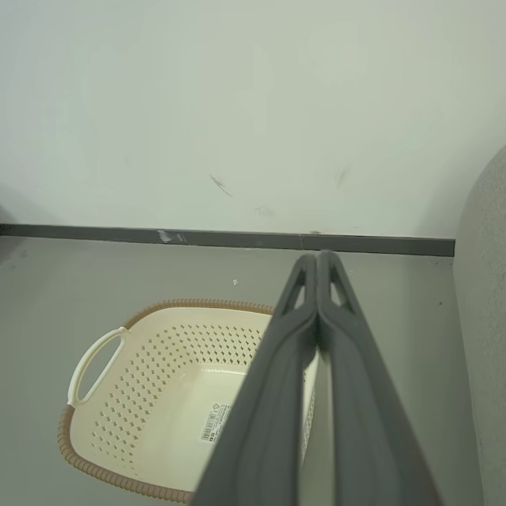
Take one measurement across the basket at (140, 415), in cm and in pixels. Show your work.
Actual size ≈ 23.5 cm
Opposite edges: (111, 483), (192, 299)
Size in pixels = √((192 - 111)² + (483 - 299)²) = 201 px
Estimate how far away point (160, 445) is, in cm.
49.7
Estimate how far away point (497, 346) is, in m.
0.300
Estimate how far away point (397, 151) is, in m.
0.570
